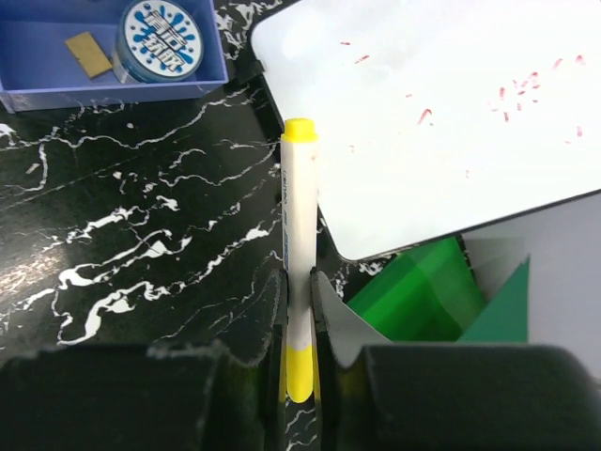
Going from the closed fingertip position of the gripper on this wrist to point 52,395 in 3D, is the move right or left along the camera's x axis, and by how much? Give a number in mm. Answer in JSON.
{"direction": "left", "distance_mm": 20}

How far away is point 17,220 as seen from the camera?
0.998ft

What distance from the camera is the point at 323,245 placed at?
1.565 ft

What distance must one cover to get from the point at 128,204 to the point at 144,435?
14.11 inches

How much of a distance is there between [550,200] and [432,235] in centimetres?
12.7

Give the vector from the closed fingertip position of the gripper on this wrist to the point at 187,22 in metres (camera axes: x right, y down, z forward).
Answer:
(-0.095, -0.191, 0.152)

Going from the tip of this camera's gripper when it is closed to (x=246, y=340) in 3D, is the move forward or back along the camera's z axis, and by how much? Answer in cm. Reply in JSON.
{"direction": "back", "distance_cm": 7.0}

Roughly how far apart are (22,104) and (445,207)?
0.408 metres

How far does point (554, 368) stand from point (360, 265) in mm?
485

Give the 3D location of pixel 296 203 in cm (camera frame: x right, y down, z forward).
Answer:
(-0.3, -0.9, 12.9)

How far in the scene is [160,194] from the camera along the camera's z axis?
366mm

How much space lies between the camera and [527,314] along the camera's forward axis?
0.562 meters

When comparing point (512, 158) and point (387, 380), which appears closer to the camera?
point (387, 380)

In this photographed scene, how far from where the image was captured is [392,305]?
541 mm

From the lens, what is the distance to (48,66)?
305 millimetres

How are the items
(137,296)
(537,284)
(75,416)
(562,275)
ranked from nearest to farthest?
(75,416) < (137,296) < (562,275) < (537,284)

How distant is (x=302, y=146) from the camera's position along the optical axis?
0.121 metres

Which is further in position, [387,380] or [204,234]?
[204,234]

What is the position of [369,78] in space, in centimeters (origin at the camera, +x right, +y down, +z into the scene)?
(6.8, -15.6, 38.0)

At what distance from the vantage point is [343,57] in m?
0.376

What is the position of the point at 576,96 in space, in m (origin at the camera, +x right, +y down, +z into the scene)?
(0.263, -0.129, 0.351)

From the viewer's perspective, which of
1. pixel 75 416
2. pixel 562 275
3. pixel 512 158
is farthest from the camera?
pixel 562 275

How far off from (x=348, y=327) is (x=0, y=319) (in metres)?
0.341

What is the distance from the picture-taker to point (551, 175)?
0.381 meters

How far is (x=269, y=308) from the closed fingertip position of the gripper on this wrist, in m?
0.048

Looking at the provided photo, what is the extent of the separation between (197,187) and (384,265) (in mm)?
292

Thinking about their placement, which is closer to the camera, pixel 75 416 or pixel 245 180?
pixel 75 416
